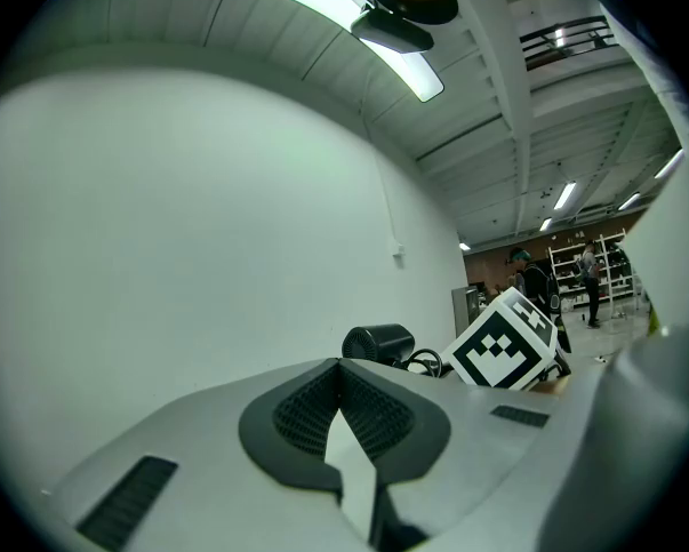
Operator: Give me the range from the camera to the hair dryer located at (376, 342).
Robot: 21.9cm
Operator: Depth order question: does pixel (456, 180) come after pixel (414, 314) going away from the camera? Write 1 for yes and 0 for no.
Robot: 1
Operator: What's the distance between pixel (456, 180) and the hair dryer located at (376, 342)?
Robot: 349.8cm
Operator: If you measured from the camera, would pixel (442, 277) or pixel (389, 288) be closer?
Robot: pixel (389, 288)
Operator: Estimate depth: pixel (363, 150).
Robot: 105.5cm
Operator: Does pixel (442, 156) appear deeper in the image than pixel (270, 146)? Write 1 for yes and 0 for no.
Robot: 1
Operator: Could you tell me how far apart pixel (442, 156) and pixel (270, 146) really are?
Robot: 224.9cm
